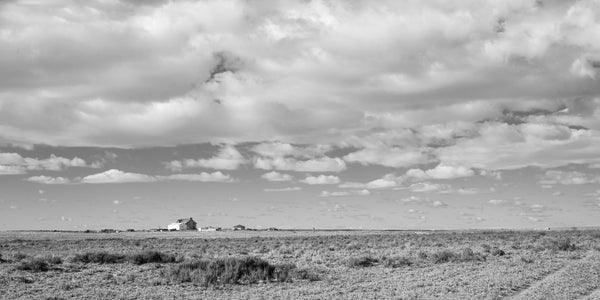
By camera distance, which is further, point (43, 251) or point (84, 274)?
point (43, 251)

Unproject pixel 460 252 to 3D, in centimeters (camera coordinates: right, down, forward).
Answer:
(1059, 676, 3525)

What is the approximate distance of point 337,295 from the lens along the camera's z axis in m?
17.7

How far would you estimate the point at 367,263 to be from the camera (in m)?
29.2

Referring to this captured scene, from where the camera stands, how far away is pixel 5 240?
235 feet

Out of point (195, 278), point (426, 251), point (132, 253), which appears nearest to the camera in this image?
point (195, 278)

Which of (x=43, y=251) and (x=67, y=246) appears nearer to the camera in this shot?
(x=43, y=251)

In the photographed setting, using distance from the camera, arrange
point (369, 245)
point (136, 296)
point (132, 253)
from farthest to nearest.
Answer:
point (369, 245), point (132, 253), point (136, 296)

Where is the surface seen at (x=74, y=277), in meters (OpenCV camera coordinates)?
(-9.58, 5.42, 22.69)

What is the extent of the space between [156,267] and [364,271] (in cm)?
1035

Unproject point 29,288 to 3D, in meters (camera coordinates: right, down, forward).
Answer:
(-9.69, 4.96, 19.14)

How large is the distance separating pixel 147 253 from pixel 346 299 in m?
17.4

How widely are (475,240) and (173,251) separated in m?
34.4

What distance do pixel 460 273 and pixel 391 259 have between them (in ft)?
20.9

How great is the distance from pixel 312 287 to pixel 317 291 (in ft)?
3.76

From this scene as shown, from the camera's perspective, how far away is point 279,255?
37438 millimetres

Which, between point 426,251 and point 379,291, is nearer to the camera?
point 379,291

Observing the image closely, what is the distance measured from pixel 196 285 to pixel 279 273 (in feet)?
13.1

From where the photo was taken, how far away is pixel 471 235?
78.9m

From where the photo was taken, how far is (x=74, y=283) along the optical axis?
20.7 metres

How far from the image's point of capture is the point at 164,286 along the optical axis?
20.0 metres

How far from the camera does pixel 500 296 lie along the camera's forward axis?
54.9ft

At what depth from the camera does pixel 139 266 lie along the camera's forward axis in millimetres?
27750
